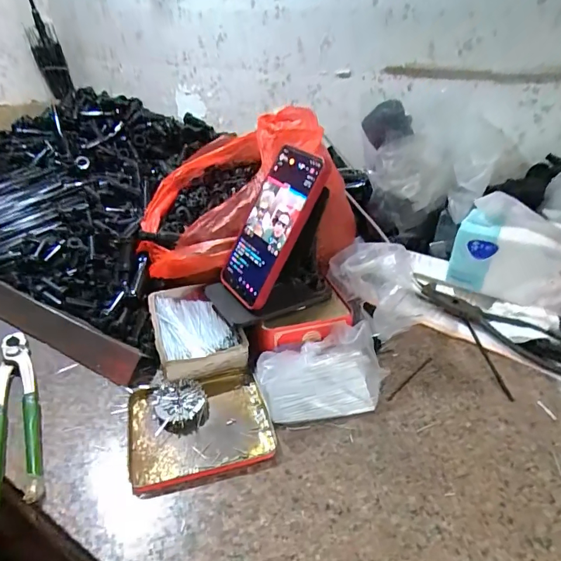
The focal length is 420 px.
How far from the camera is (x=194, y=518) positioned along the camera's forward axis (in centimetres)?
30.7

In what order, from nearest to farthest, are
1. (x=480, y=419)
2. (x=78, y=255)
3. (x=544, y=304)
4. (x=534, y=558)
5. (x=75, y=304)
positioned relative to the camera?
(x=534, y=558), (x=480, y=419), (x=544, y=304), (x=75, y=304), (x=78, y=255)

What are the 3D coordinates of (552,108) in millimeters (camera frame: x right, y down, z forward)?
(360, -227, 560)

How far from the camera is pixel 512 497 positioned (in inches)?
12.73

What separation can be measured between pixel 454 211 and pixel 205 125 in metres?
0.626

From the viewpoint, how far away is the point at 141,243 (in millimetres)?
552

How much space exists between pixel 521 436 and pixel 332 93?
0.557 metres

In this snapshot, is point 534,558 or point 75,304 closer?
point 534,558

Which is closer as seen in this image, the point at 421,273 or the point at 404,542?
the point at 404,542

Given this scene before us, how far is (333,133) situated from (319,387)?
0.513 m

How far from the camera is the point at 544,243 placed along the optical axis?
439 mm

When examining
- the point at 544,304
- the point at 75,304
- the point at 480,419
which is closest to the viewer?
the point at 480,419

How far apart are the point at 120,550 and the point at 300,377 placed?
0.194 metres

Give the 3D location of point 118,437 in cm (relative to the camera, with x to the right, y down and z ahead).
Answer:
(-14.1, 13.7, 36.8)

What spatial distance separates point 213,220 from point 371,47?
1.302ft

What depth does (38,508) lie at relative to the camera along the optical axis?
320 millimetres

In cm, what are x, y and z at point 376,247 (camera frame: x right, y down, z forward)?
(11.0, -3.8, 48.8)

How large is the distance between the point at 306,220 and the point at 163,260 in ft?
0.642

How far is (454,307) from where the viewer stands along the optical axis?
19.67 inches

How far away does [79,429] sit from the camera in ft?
1.238

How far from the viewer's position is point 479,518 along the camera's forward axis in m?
0.310

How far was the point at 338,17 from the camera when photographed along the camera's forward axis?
0.615 meters
